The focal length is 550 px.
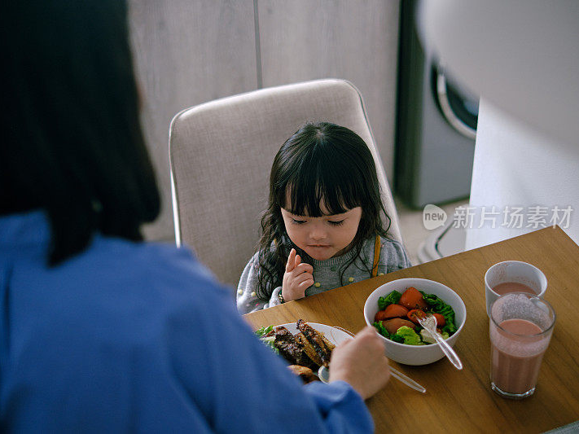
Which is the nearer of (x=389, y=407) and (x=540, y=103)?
(x=540, y=103)

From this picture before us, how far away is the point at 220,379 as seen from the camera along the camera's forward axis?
50 centimetres

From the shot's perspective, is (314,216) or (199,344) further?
(314,216)

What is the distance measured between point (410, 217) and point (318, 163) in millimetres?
1673

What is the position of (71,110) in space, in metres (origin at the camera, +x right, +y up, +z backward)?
(-0.18, 0.09, -0.46)

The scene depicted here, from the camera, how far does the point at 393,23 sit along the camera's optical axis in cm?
241

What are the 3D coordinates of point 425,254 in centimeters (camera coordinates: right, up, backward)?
(62, -17, -249)

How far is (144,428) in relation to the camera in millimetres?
473

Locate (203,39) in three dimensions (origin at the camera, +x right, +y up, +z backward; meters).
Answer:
(-0.35, 0.72, -2.22)

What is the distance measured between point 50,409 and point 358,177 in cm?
87

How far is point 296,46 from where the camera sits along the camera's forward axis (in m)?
2.36

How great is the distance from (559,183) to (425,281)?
2.19 feet

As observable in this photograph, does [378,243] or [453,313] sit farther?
[378,243]

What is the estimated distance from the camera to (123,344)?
44 cm

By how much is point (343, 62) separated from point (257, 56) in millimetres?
396

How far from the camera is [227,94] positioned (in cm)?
236

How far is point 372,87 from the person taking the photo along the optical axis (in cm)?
254

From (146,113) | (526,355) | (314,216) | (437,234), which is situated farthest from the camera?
(437,234)

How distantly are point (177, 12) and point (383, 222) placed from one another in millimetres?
1264

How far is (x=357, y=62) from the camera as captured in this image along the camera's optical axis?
2.46 meters

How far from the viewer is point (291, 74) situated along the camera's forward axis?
7.93 ft

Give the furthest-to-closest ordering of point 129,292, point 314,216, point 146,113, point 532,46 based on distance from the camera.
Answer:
point 314,216 > point 146,113 > point 129,292 > point 532,46

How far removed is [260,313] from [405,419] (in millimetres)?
347
